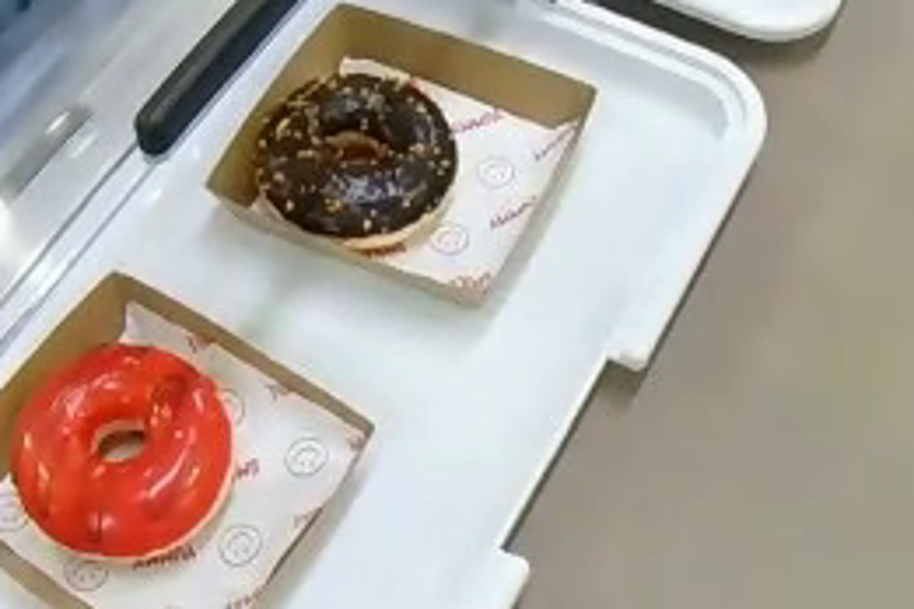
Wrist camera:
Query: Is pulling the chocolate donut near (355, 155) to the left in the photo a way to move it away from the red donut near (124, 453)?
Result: no
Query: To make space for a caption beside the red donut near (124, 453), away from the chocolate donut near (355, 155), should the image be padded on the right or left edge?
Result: left
